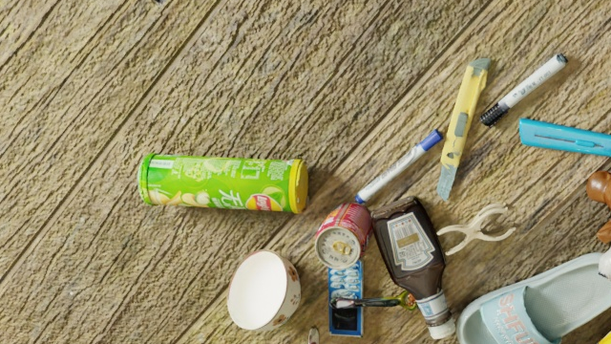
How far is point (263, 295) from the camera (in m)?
1.184
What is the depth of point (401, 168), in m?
1.149
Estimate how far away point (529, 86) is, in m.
1.091
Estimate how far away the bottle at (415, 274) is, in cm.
118.5
